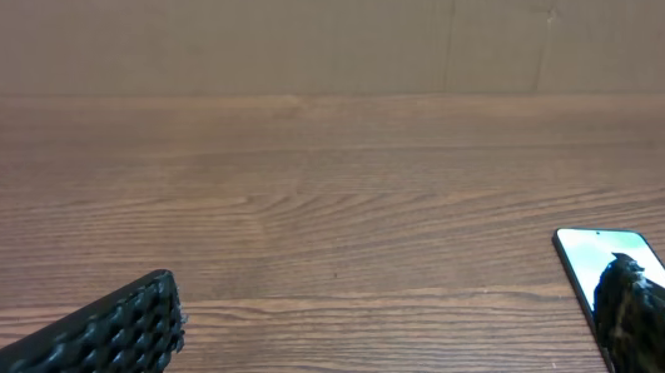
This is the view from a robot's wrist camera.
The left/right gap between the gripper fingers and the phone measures 6.7 inches to the right.
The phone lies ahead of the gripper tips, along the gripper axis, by 7.6 inches.
